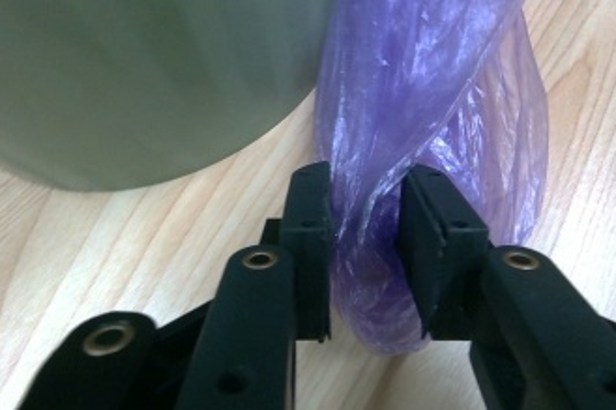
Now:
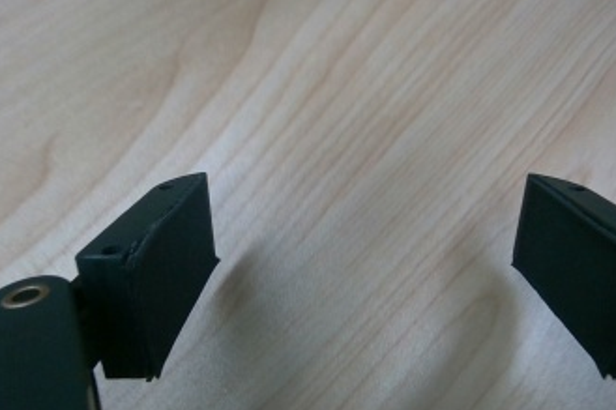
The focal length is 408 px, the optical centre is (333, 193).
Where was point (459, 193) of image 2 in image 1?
out of view
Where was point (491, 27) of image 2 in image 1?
hidden
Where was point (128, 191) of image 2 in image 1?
out of view
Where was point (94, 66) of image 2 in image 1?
out of view
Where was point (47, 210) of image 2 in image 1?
out of view
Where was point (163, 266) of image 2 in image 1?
on the gripper
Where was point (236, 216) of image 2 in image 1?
out of view
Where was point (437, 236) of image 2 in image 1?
out of view
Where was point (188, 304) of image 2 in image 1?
on the gripper
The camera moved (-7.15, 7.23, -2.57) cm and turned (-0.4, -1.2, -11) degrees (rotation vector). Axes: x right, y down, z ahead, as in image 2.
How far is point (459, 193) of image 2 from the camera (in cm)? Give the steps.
Same point in image 1: out of view, so can't triangulate
Depth ≈ 11.9 cm
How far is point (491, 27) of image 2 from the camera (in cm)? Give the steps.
Same point in image 1: hidden, so can't triangulate
Depth ≈ 14.9 cm
